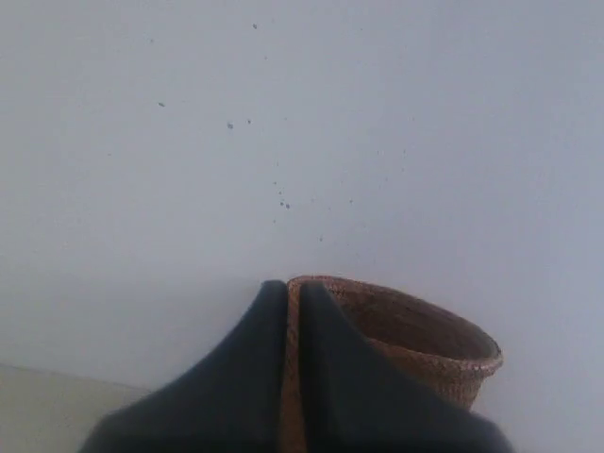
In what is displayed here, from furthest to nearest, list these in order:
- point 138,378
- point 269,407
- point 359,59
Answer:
point 138,378
point 359,59
point 269,407

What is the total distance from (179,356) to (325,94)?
43.2cm

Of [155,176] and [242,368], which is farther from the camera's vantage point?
[155,176]

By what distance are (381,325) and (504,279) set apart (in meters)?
0.204

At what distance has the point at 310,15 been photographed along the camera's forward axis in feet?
2.005

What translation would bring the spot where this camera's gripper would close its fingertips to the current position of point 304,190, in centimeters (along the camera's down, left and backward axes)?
(-5.4, -0.4, -54.0)

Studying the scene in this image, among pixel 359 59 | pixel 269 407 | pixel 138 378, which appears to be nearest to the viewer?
pixel 269 407

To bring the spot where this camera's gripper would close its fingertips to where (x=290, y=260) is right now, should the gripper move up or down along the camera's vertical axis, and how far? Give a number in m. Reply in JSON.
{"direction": "down", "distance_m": 0.048}

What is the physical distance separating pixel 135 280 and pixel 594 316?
2.301ft

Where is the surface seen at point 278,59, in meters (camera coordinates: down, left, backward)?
(-0.193, 0.028, -0.619)

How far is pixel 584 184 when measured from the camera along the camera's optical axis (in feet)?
2.259

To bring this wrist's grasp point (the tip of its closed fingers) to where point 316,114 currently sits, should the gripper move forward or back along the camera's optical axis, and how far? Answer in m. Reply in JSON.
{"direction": "forward", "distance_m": 0.518}

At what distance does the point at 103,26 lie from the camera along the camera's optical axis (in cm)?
59.5

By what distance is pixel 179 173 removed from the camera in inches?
25.09

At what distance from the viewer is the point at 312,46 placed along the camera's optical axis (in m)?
0.618

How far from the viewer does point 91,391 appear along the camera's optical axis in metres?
0.653

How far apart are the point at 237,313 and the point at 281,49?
0.378 m

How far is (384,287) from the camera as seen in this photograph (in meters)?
0.688

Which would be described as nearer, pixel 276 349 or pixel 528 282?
pixel 276 349

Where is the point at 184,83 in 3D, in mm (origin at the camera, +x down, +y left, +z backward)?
(-161, 153, -616)

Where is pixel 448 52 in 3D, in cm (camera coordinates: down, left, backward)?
(-20.5, -19.9, -62.6)

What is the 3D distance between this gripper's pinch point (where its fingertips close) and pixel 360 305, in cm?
57.0

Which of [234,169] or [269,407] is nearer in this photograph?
[269,407]

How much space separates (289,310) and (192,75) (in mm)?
575

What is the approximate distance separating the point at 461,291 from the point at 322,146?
30.7 cm

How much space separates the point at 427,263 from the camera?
0.696 metres

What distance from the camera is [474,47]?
62.7 centimetres
